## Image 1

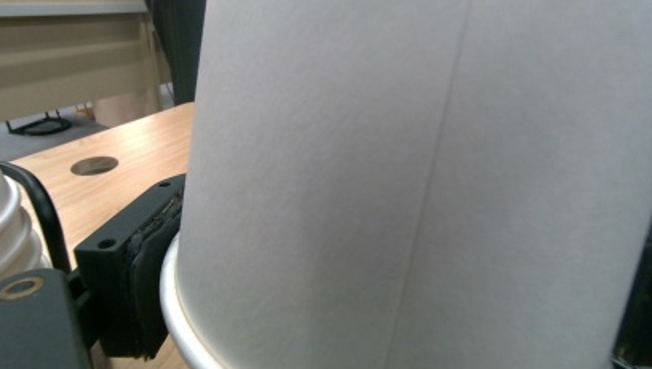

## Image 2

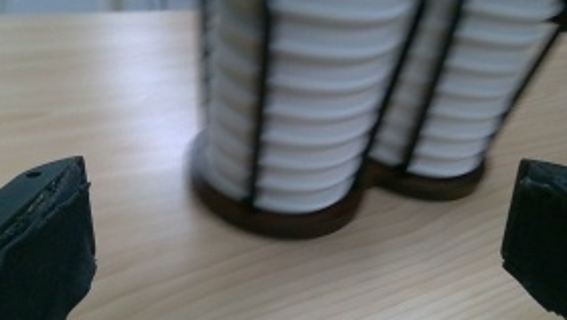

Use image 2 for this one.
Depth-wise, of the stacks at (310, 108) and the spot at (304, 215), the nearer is the stacks at (310, 108).
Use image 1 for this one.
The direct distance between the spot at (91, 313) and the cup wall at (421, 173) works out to 7.5 centimetres.
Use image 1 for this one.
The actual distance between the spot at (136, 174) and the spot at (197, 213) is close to 38.6 centimetres.
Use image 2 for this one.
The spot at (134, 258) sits 20.1 centimetres from the camera.
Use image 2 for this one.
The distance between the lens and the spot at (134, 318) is 17.7 centimetres.
